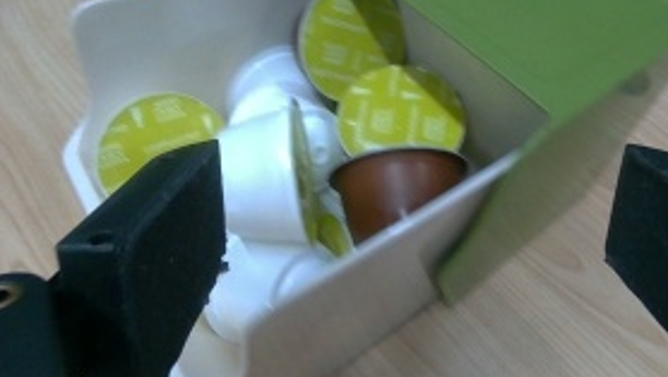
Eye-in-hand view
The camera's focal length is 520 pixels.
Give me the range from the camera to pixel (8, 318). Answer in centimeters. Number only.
6.1
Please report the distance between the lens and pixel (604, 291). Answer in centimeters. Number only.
26.2
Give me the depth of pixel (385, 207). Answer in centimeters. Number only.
17.7
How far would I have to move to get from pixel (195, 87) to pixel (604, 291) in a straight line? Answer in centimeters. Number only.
22.5
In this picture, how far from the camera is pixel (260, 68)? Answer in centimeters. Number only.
24.6
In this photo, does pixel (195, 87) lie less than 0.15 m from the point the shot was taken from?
no
